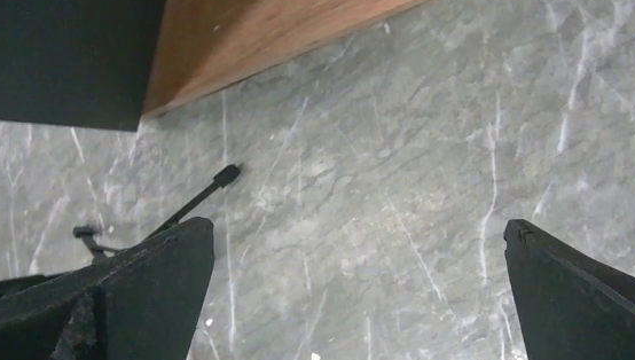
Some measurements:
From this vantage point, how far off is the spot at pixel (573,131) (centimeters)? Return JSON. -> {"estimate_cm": 31.0}
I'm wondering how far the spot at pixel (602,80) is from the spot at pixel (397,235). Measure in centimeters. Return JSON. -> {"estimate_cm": 17.7}
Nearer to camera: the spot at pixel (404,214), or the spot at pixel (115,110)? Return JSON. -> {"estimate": "spot at pixel (404,214)"}
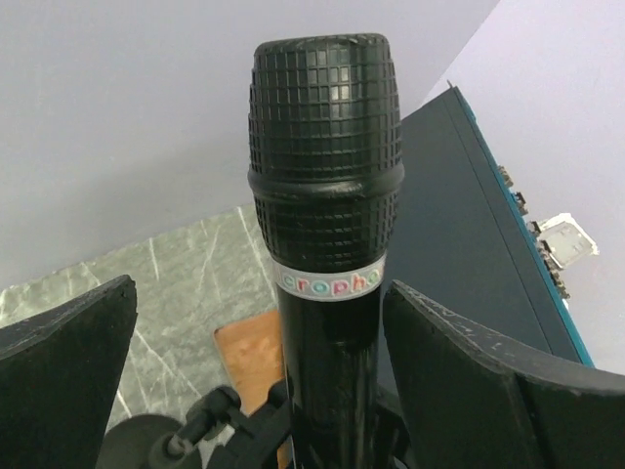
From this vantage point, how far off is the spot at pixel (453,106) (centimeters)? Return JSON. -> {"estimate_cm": 52.0}
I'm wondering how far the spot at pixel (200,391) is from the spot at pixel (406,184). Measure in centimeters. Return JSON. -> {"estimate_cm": 33.8}
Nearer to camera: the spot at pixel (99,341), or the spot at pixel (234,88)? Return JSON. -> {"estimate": "spot at pixel (99,341)"}
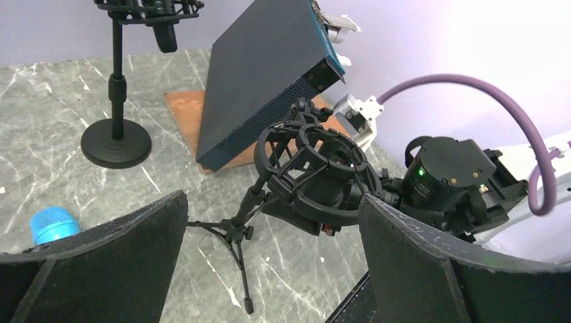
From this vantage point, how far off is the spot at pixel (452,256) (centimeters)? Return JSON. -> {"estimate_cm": 7.3}
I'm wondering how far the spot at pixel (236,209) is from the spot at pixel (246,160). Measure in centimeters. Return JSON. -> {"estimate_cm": 11.7}
